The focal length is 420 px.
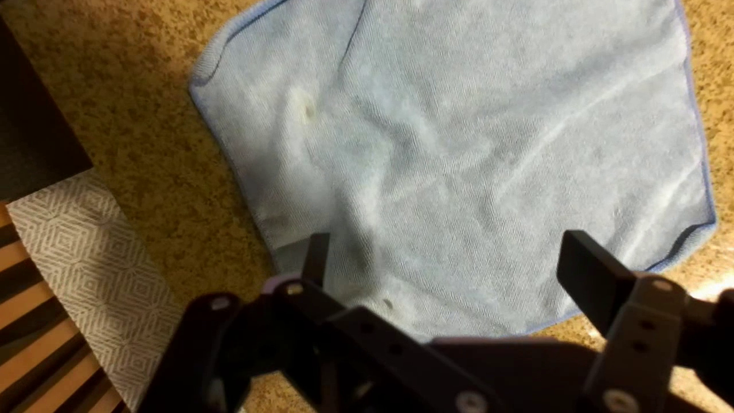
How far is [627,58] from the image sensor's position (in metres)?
0.346

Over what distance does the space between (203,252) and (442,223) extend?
221 millimetres

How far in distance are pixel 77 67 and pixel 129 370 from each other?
1.554 ft

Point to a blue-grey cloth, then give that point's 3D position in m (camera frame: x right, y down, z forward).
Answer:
[459, 144], at (0.077, -0.055, 0.362)

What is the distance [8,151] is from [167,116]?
0.370 m

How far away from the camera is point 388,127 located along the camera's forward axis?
35.7 centimetres

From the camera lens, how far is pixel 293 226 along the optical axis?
14.70 inches

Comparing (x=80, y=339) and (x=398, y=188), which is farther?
(x=80, y=339)

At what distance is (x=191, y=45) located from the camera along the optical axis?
13.36 inches

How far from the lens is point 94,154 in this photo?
36.1 cm

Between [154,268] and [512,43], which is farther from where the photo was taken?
[154,268]

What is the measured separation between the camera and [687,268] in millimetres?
401

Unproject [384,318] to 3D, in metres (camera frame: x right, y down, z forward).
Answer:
(0.014, 0.106, 0.404)

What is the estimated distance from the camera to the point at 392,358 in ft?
0.269

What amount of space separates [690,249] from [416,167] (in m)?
0.262

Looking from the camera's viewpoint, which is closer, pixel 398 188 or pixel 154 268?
pixel 398 188

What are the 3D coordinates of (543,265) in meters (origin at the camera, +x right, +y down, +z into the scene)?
(0.164, 0.055, 0.396)

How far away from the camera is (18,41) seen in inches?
13.24
